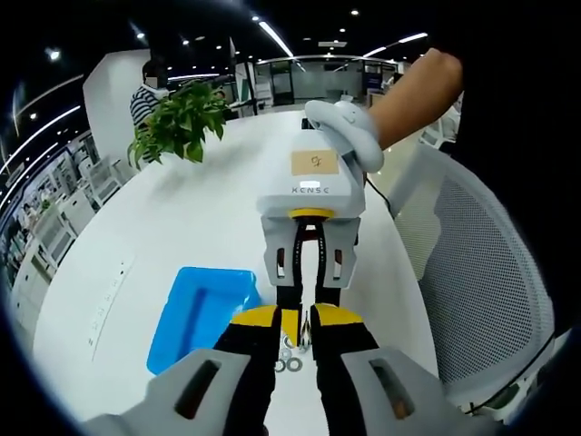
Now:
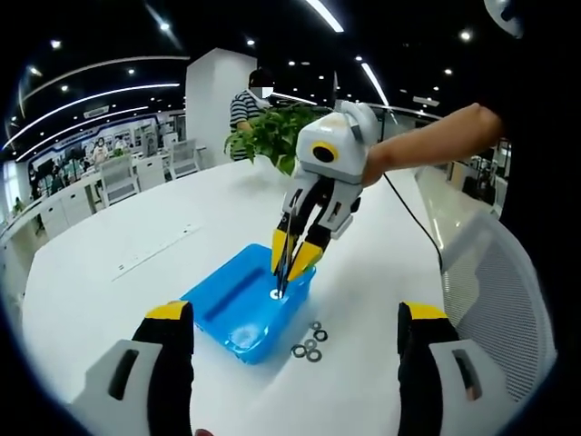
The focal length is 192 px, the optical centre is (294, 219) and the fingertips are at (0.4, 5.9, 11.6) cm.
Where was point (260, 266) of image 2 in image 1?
[199, 286]
